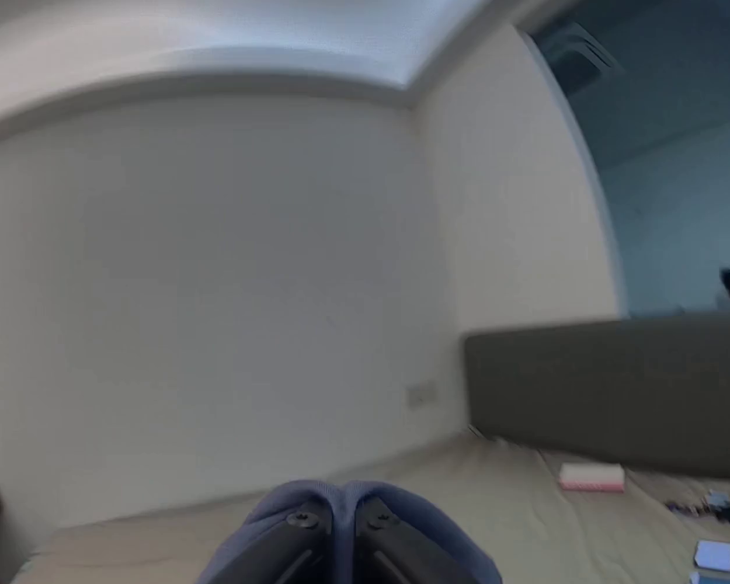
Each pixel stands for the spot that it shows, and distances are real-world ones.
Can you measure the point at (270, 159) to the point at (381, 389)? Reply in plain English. That's roughly 1.15 m.
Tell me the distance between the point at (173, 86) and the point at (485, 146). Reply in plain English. Close to 1.45 m.
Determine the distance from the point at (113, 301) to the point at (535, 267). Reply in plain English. Roughly 1.65 m in a straight line.
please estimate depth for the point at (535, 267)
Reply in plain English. About 1.23 m from the camera.
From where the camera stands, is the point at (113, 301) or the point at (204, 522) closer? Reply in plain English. The point at (204, 522) is in front.
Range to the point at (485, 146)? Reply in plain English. Its depth is about 1.40 m.
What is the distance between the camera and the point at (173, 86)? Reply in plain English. Roughly 1.21 m from the viewpoint.
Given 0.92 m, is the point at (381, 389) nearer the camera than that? no
